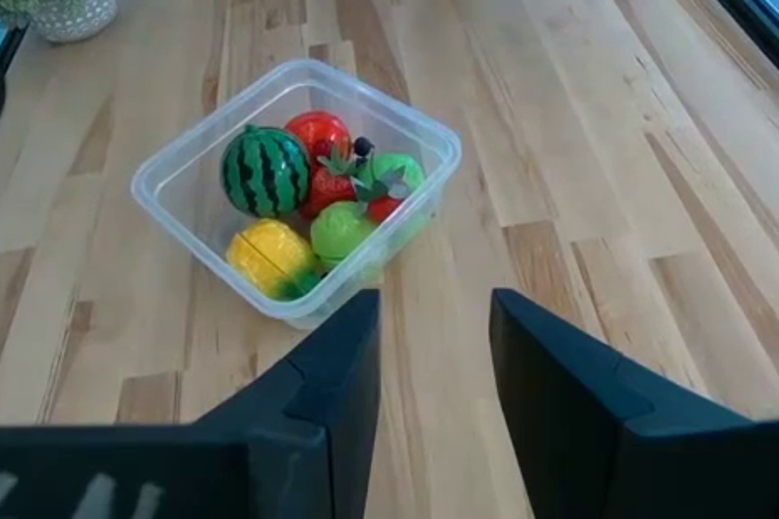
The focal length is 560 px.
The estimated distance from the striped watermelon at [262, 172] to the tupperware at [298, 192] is 2.7 centimetres.
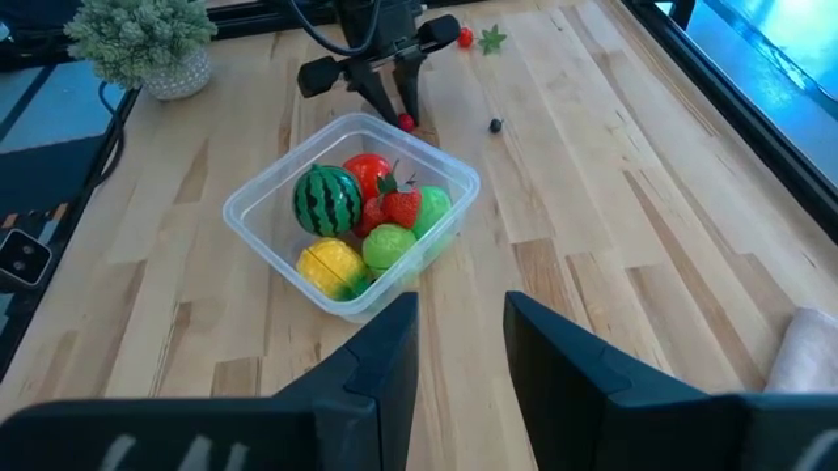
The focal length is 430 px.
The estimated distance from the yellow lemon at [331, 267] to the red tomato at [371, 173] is 9.5 centimetres.
